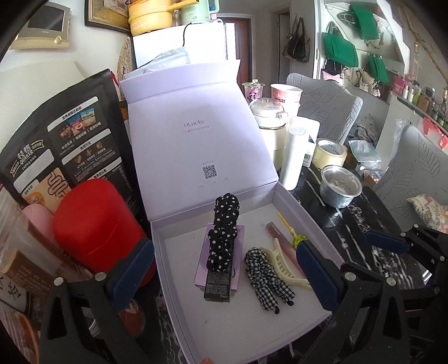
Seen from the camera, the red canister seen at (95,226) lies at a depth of 129 millimetres.
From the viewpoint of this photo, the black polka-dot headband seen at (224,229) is 172 millimetres away.
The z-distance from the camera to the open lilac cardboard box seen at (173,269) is 234 millimetres.
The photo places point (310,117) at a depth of 605 millimetres.
